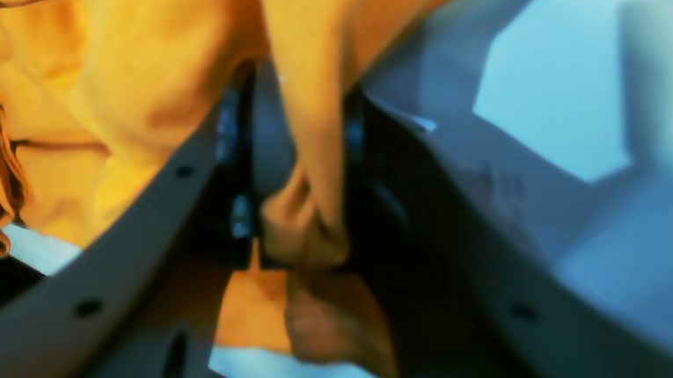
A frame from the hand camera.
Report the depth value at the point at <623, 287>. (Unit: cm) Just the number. 11.0
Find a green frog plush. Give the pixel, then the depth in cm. not visible
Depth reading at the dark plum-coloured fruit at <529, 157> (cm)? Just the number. not in the image
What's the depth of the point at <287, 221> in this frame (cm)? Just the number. 9.1
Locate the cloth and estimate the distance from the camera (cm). <303, 210>, 9.1 cm
